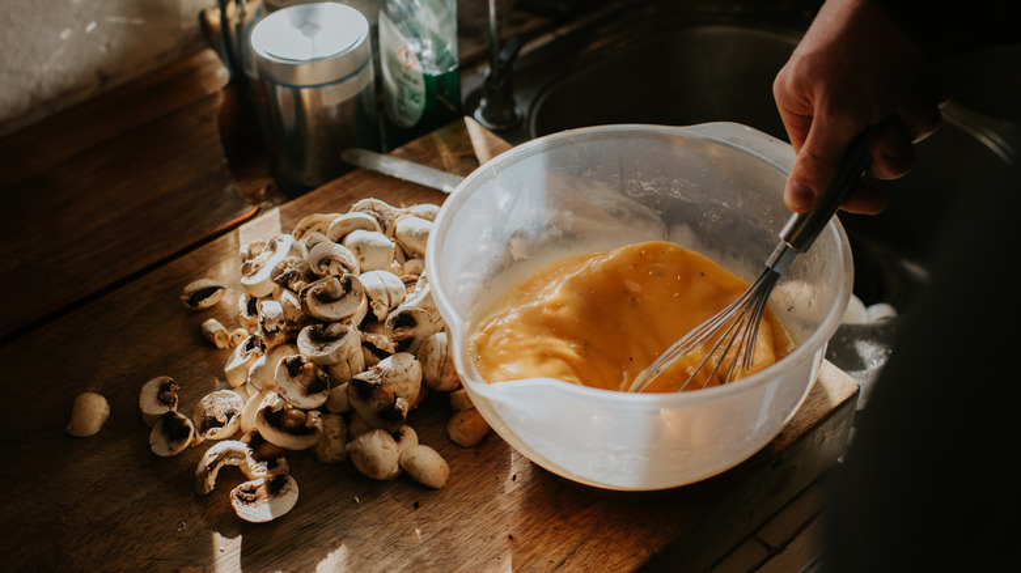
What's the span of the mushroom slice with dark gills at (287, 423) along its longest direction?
0.040 meters

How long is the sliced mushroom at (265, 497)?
0.039 meters

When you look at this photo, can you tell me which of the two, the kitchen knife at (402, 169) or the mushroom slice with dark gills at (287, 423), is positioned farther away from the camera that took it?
the kitchen knife

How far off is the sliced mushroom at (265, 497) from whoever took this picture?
0.684 meters

